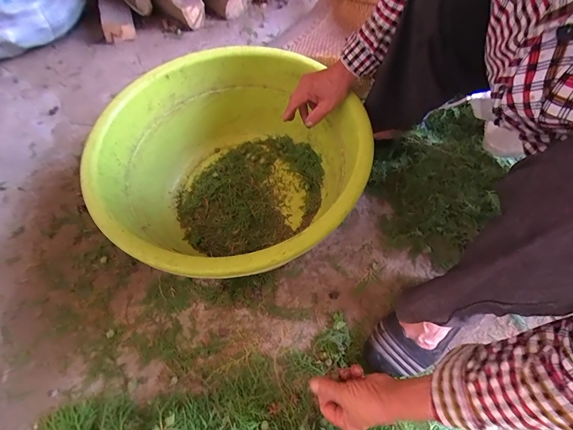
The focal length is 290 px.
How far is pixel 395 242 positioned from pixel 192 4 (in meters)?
0.915

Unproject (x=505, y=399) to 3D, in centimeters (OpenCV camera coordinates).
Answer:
(20.8, 17.5, 27.7)

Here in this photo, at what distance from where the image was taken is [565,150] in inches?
7.40

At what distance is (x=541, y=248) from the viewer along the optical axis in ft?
0.647

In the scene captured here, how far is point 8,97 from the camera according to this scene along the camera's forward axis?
803 mm

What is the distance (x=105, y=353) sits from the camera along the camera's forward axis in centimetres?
49.8

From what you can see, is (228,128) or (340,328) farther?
(228,128)

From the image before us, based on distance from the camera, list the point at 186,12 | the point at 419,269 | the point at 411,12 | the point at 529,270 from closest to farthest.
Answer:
the point at 529,270 < the point at 411,12 < the point at 419,269 < the point at 186,12

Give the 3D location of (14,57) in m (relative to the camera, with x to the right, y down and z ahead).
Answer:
(-0.809, -0.469, 0.867)

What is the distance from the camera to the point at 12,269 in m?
0.560

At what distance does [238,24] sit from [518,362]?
1.096 metres

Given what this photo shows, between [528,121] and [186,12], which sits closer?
[528,121]

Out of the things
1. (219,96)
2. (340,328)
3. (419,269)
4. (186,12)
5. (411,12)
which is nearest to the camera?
(411,12)

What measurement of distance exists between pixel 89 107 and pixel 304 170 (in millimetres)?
626

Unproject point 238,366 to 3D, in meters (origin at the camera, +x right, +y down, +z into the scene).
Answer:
(-0.079, 0.250, 0.482)

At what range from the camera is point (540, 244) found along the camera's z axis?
0.197 metres

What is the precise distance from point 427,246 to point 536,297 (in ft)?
1.137

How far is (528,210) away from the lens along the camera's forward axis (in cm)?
20.3

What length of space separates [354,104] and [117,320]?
0.565 m

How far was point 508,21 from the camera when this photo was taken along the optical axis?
0.834 feet

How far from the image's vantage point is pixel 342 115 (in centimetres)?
52.0

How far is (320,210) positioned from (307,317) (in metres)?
0.209

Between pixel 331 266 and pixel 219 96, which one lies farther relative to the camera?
pixel 219 96
